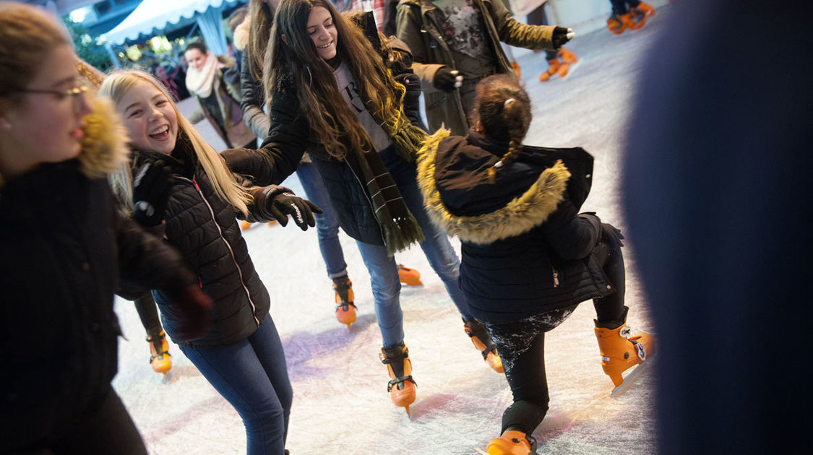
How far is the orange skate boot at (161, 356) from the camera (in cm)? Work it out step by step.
Edges: (154, 335), (164, 376)
True size ≈ 21.6 cm
Size in the image = √((164 - 154)² + (376 - 335)²) = 42 px
Focal length ≈ 680 px
Depth = focal length × true size / size in the image = 680 × 21.6 / 42 = 349.7 cm
